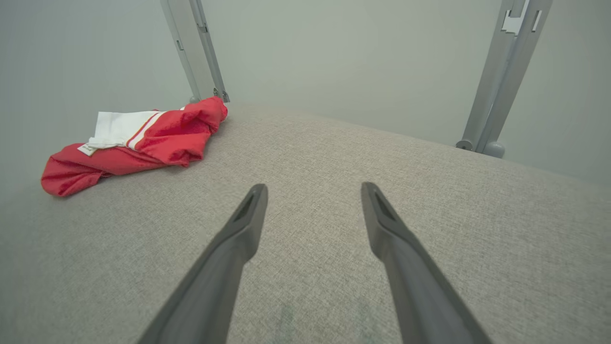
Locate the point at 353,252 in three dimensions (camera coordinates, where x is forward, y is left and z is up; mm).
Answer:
(180, -37, -62)

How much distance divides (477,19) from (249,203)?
572mm

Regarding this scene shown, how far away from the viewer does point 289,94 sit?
2.757 feet

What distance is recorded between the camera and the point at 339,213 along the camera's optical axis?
0.214 meters

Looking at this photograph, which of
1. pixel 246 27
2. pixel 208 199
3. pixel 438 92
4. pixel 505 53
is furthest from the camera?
pixel 246 27

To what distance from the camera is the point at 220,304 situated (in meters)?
0.062

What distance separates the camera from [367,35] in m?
0.573

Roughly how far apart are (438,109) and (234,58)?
2.511 ft

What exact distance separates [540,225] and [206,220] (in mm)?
289

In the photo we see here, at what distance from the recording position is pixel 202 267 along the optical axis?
0.218 ft

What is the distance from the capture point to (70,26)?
2.140 ft

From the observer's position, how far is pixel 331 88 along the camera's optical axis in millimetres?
716

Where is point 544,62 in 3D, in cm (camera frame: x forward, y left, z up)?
(41.0, -44.0, 20.0)

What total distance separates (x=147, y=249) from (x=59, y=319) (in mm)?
78

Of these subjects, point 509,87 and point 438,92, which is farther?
point 438,92

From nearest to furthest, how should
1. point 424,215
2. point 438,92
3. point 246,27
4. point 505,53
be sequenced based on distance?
point 424,215 < point 505,53 < point 438,92 < point 246,27

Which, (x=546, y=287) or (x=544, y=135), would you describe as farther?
(x=544, y=135)

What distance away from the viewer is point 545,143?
18.39 inches

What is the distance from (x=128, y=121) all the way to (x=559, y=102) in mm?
751

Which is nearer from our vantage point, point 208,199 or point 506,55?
point 208,199

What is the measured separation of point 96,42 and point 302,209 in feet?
3.050

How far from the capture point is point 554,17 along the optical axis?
37.2 cm

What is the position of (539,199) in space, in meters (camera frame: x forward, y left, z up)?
(0.211, -0.218, -0.027)
